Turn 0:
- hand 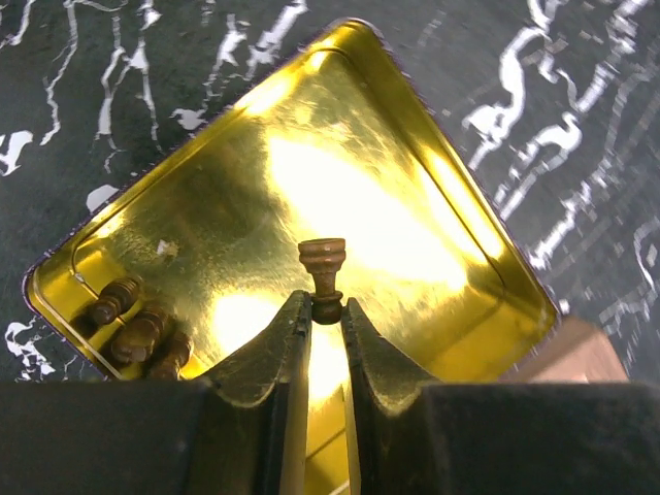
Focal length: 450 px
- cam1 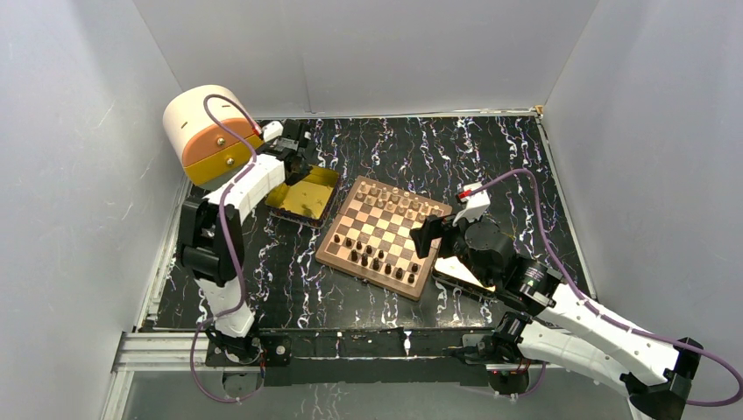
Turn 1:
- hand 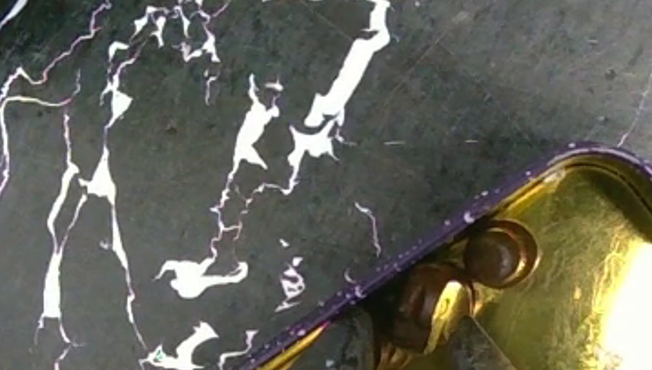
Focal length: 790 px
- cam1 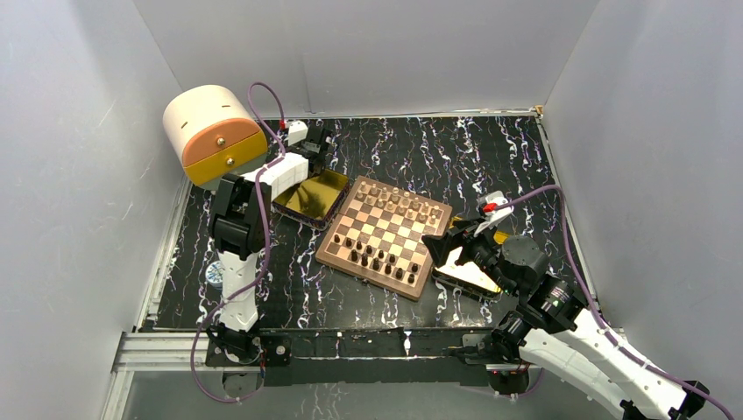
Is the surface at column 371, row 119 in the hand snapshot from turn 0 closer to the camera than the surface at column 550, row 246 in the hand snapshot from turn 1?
no
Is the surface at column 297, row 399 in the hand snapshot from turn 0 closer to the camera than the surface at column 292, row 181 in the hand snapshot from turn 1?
yes
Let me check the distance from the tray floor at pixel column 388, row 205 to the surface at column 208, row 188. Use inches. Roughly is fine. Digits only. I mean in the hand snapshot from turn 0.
4
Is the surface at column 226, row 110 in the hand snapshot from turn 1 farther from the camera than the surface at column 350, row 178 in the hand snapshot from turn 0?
no
